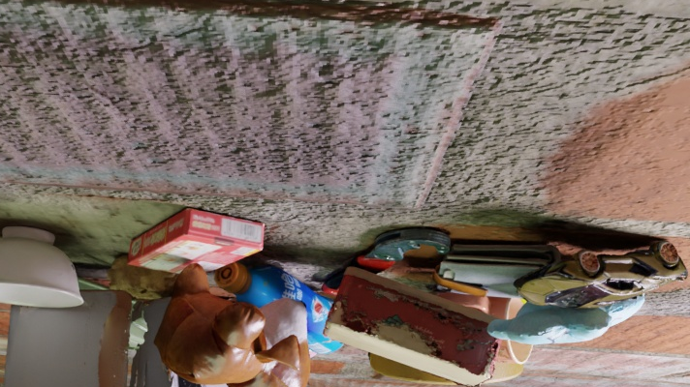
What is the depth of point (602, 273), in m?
0.721
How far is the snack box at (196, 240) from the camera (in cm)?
81.8
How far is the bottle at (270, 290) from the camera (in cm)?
96.0
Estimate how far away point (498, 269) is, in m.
0.815
